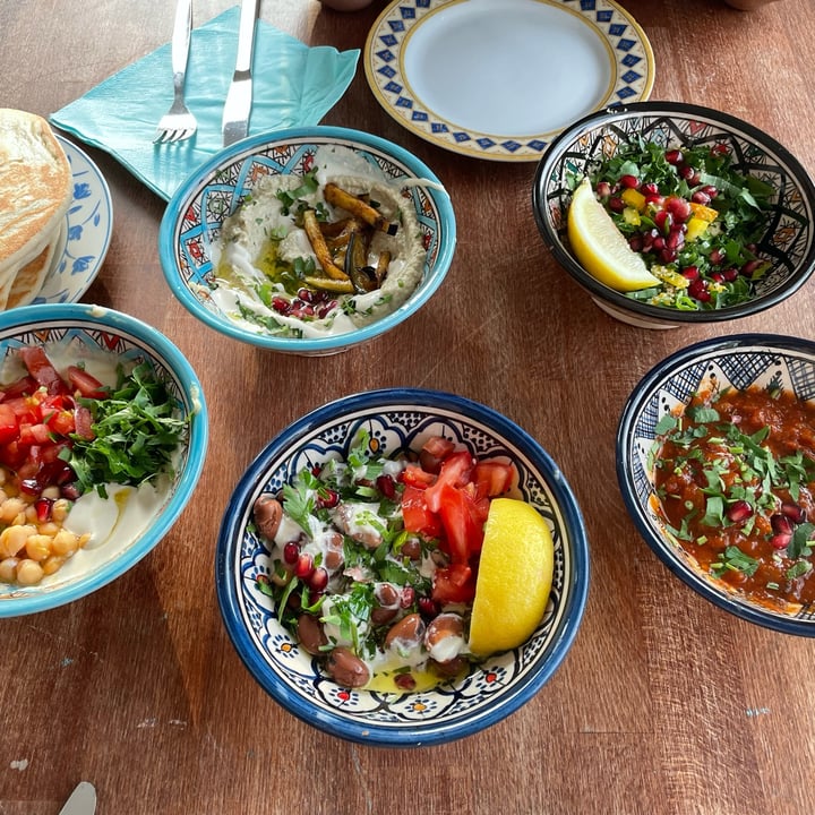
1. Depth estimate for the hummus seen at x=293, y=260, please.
59.6 cm
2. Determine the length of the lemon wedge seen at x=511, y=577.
6.4 cm
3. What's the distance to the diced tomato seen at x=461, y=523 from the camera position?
49.1 cm
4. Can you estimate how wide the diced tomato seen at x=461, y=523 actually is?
2.0 cm
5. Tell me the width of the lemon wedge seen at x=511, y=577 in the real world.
3.1 cm
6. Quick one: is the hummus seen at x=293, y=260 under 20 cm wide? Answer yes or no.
yes
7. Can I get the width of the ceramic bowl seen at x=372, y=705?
15.7 cm
